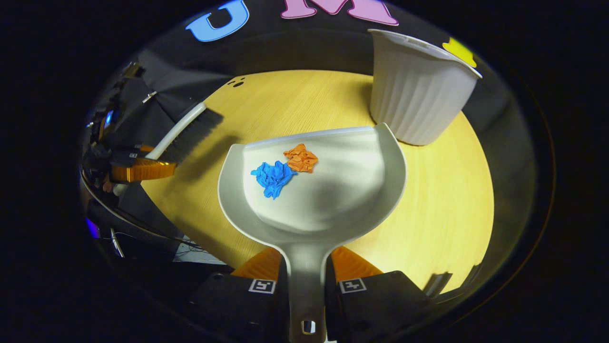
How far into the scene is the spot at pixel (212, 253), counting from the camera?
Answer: It's 20.1 centimeters away.
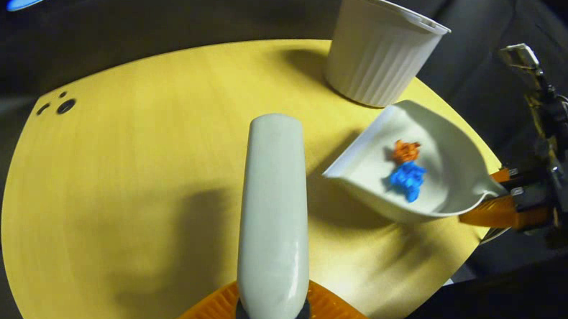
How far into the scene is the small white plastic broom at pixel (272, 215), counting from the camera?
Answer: It's 11.5 centimeters away.
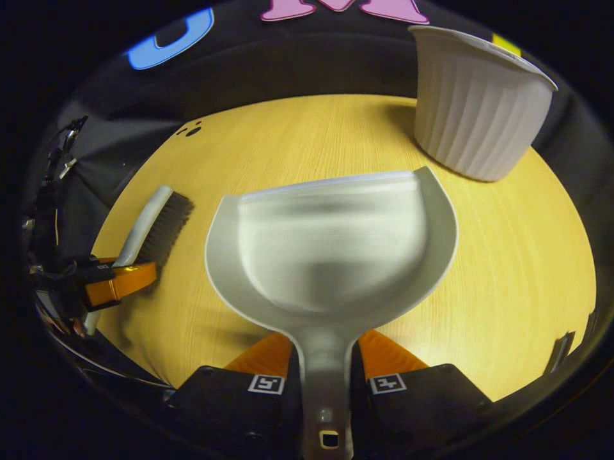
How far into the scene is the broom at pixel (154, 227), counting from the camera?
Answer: It's 21.6 centimeters away.
